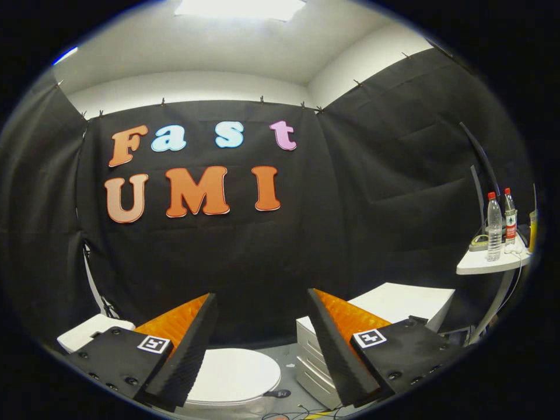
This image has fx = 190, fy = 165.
Am I right that point <387, 308> is closer to the camera than point <424, 229>, or not?
Answer:
yes
What's farther from the viewpoint: point <144, 98> or point <112, 243>?
Answer:
point <144, 98>
Hey, which is nearer the camera, point <359, 267> or point <240, 297>?
Answer:
point <240, 297>
